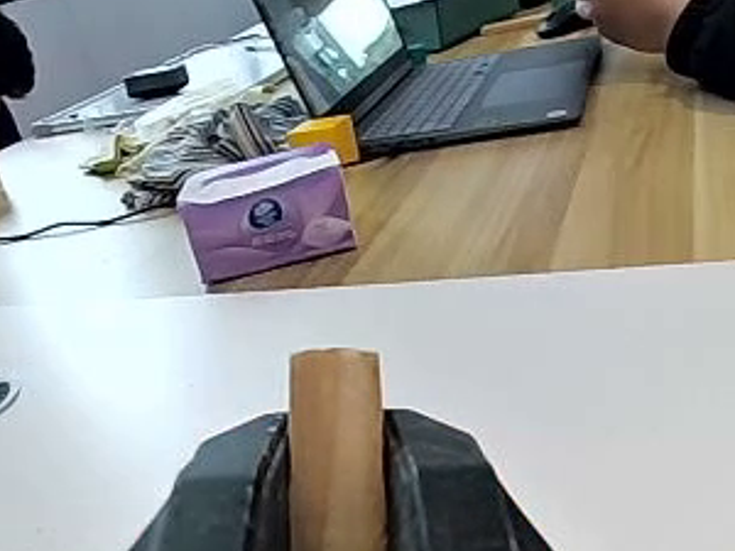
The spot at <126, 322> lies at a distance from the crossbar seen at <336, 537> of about 45.3 cm.
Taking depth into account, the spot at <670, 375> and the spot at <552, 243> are 20.0 cm apart.
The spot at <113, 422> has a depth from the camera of 38.4 cm.
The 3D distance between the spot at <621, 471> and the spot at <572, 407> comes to 4.6 cm.
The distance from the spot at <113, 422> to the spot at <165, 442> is 4.4 cm.
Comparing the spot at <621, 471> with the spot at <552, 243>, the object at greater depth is the spot at <552, 243>.
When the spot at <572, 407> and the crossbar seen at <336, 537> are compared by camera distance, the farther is the spot at <572, 407>.
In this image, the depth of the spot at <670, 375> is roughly 31.9 cm.
